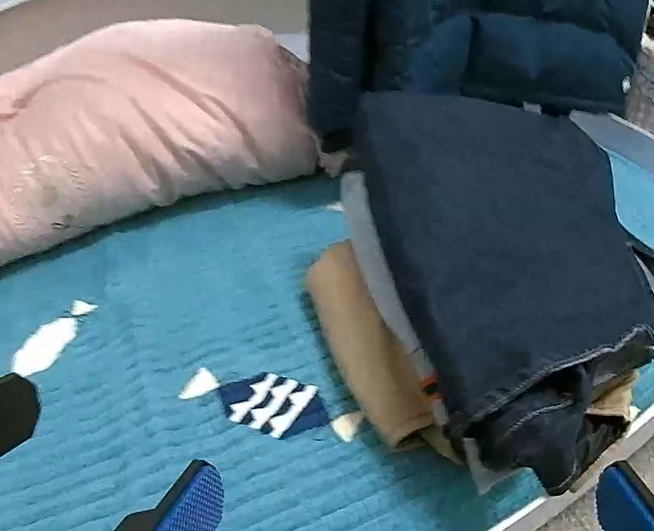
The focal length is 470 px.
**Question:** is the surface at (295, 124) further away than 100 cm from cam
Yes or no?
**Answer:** No.

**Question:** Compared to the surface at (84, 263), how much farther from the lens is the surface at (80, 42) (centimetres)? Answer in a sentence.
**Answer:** The surface at (80, 42) sits 14.3 cm further back.

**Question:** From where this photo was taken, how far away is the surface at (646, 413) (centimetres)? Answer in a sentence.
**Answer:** The surface at (646, 413) sits about 36.3 cm away.

